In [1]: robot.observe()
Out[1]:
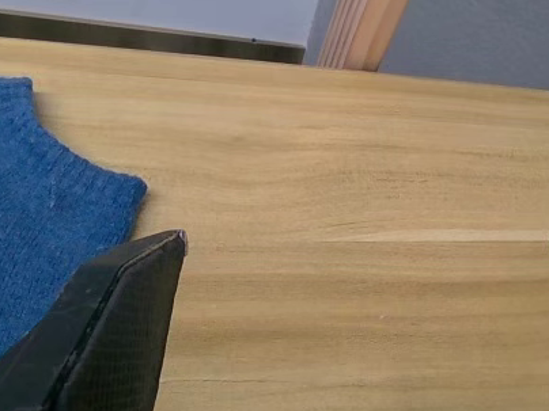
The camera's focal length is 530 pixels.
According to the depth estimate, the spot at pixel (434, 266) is 21 cm from the camera.
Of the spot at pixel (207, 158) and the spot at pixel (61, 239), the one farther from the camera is the spot at pixel (207, 158).
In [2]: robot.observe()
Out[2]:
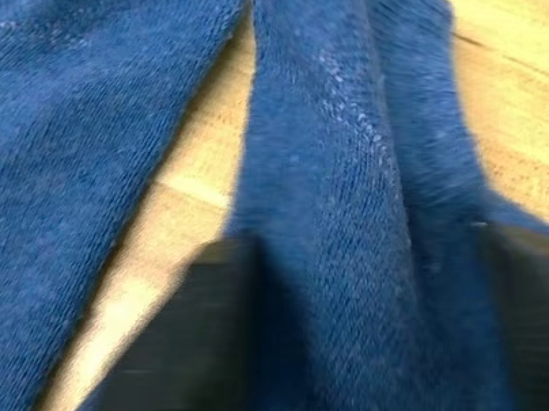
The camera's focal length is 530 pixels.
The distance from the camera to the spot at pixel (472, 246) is 9 cm.
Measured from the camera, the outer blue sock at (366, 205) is 8 cm away.
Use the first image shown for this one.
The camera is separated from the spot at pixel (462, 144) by 25 cm.
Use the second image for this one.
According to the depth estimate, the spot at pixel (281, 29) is 10 cm from the camera.
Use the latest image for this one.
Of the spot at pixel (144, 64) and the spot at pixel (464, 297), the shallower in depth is the spot at pixel (464, 297).
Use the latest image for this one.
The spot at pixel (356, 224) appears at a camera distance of 8 cm.
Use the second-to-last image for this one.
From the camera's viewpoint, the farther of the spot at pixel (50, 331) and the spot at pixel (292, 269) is the spot at pixel (292, 269).
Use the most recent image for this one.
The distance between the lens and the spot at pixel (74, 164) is 11 cm.
